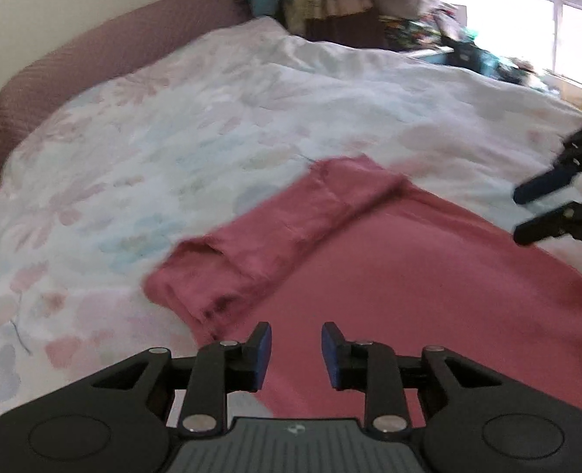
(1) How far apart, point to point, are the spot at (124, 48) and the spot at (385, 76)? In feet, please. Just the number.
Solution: 5.2
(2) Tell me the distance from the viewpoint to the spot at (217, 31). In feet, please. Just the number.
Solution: 5.0
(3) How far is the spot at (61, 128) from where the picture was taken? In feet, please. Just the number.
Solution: 4.3
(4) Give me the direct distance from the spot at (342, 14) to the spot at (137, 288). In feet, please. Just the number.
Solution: 6.1
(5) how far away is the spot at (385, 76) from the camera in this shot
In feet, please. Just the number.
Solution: 2.9
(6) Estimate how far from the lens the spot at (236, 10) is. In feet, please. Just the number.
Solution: 5.5
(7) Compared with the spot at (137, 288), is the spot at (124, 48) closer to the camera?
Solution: No
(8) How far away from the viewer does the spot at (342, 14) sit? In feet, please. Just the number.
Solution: 5.1
